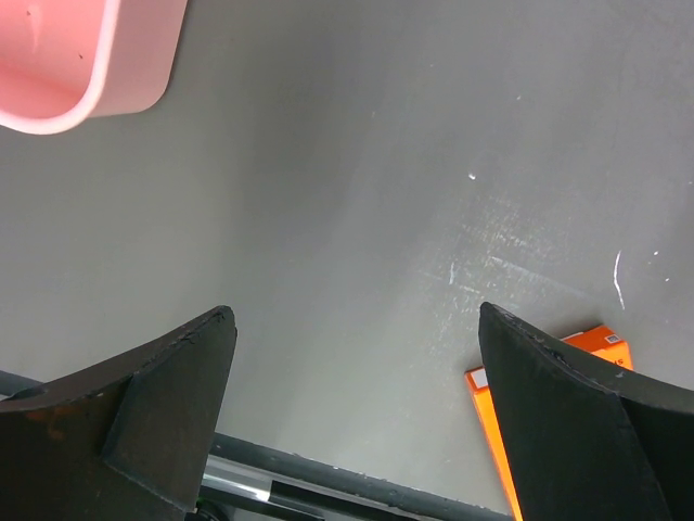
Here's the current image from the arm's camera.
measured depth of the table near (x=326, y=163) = 24 centimetres
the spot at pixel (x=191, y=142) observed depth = 24 centimetres
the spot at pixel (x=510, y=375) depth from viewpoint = 12 centimetres
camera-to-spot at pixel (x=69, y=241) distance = 26 centimetres
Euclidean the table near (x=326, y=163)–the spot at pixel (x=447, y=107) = 7 centimetres
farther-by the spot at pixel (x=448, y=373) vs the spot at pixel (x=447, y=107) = 5 centimetres
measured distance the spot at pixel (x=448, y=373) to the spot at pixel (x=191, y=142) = 22 centimetres
